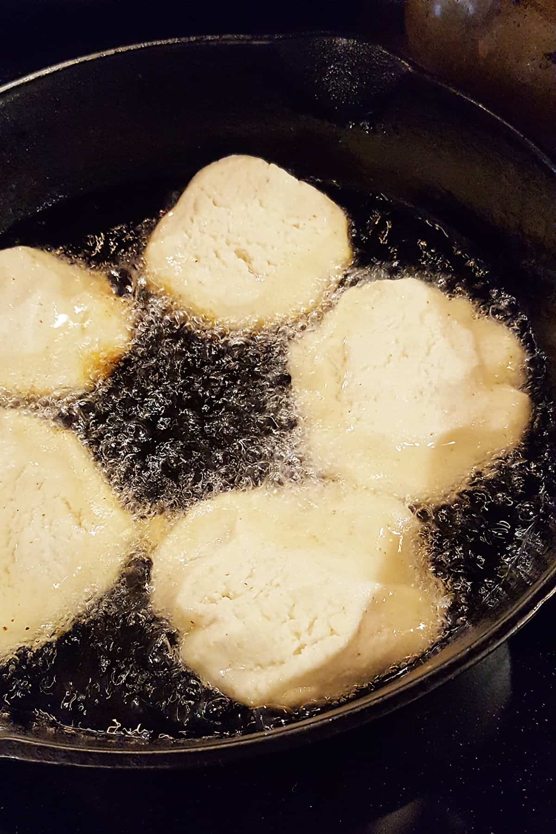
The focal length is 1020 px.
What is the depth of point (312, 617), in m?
0.332
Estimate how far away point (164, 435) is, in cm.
37.9
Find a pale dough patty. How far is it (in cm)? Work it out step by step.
Position in the image: (296, 591)
Opposite edges: (154, 594), (439, 589)
Apparent size = √((439 - 154)² + (594 - 589)²) = 285 px
Real size ≈ 9.5 cm
Distance = focal length · real size / apparent size = 1020 · 9.5 / 285 = 34.0 cm
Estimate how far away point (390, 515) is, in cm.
35.3
